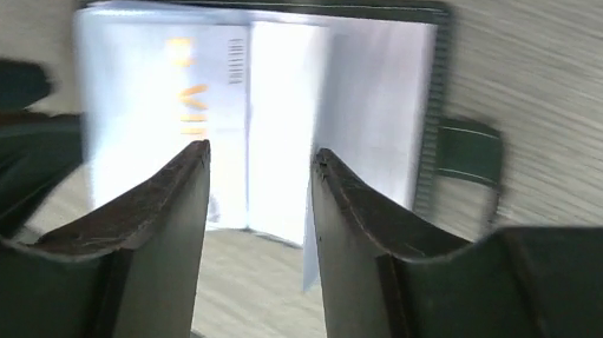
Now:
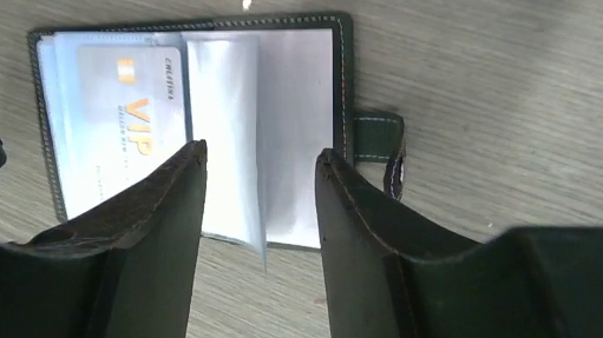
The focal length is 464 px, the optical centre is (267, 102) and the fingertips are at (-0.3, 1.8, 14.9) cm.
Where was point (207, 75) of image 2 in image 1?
[273, 63]
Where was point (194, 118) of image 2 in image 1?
[253, 110]
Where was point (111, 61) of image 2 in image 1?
[165, 38]
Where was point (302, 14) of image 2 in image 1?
[395, 2]
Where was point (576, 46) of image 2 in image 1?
out of view
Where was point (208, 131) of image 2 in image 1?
[268, 126]
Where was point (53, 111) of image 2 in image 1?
[90, 87]
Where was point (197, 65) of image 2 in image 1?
[263, 50]
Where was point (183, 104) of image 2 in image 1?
[244, 93]
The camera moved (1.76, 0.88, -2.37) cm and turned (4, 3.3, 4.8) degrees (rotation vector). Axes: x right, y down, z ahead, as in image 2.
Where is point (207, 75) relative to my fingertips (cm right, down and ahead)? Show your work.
In image 1: (273, 63)
Lens distortion: small
Without the rotation = (273, 63) rotated by (-4, -3.3, -4.8) degrees = (244, 96)
Parallax in x = 244 − 207 = 37 px
Pixels from centre = 244 − 267 = -23 px
Depth = (focal length × move right − pixels from centre × move ahead) / parallax = (464 × 1.76 − (-23) × (-2.37)) / 37 = (816.64 − 54.51) / 37 = 762.13 / 37 = 20.6 cm
Right of the camera = (x − centre x) × depth / focal length = (207 − 267) × 20.6 / 464 = -2.7 cm
Down from the camera = (y − centre y) × depth / focal length = (75 − 102) × 20.6 / 464 = -1.2 cm
Offset = (right, down, depth) − fingertips = (-2.7, -1.2, 20.6) − (-0.3, 1.8, 14.9) = (-2.4, -3.0, 5.7) cm
If I closed now, would that point be between the fingertips? no
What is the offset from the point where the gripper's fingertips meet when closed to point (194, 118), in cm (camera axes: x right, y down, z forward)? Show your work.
In image 1: (253, 110)
Lens distortion: small
Without the rotation = (253, 110) rotated by (-4, -3.3, -4.8) degrees = (228, 145)
Parallax in x = 228 − 194 = 34 px
Pixels from centre = 228 − 267 = -39 px
Depth = (focal length × move right − pixels from centre × move ahead) / parallax = (464 × 1.76 − (-39) × (-2.37)) / 34 = (816.64 − 92.43) / 34 = 724.21 / 34 = 21.3 cm
Right of the camera = (x − centre x) × depth / focal length = (194 − 267) × 21.3 / 464 = -3.4 cm
Down from the camera = (y − centre y) × depth / focal length = (118 − 102) × 21.3 / 464 = 0.7 cm
Offset = (right, down, depth) − fingertips = (-3.4, 0.7, 21.3) − (-0.3, 1.8, 14.9) = (-3.1, -1.1, 6.4) cm
If I closed now, would that point be between the fingertips? no
